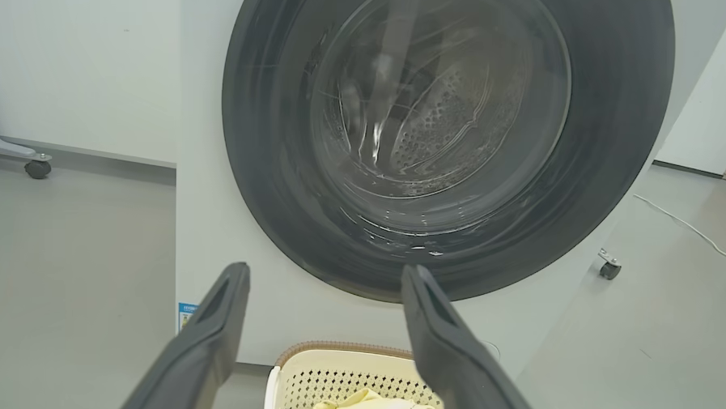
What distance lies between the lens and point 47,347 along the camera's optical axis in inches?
23.28

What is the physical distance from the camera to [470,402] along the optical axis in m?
0.067

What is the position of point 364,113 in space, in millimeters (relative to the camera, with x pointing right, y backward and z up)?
(1, -536, 118)

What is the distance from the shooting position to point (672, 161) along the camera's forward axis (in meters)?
3.750

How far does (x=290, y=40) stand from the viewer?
42.6cm

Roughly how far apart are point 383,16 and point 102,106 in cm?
99.2

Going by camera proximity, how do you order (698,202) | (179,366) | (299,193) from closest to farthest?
(179,366) → (299,193) → (698,202)

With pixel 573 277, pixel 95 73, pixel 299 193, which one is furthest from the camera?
pixel 95 73

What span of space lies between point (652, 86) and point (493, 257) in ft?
0.841

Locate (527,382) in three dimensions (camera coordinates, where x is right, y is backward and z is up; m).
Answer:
(0.339, -0.811, -0.368)

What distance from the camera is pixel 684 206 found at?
257.3 cm

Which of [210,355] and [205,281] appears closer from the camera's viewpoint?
[210,355]

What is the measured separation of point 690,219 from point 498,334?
2317 mm

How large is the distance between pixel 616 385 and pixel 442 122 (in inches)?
30.18

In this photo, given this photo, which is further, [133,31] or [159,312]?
[133,31]

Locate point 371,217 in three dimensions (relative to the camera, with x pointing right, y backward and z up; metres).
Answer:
(0.011, -0.554, -0.019)

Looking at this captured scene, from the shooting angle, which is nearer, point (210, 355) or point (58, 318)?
point (210, 355)

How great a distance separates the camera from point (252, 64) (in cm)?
41.8

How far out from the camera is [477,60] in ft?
1.665

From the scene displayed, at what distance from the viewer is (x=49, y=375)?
1.800 feet

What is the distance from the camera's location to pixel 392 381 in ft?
1.949

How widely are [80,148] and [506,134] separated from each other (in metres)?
1.198

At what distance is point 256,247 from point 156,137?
2.674 feet
